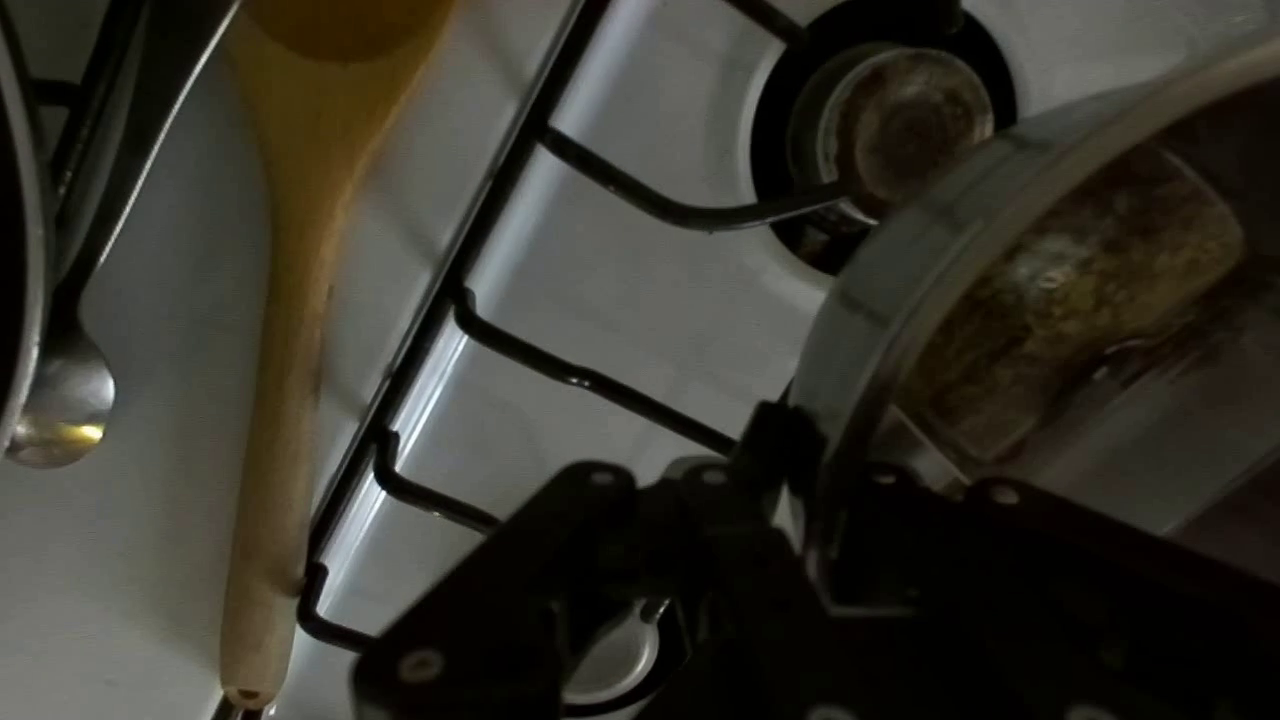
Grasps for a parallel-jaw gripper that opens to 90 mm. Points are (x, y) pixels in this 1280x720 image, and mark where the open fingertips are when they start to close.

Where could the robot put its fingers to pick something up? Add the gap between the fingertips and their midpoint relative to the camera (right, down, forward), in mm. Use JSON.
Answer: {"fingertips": [[666, 245], [683, 155]], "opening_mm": 29, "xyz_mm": [10, -52, 238]}

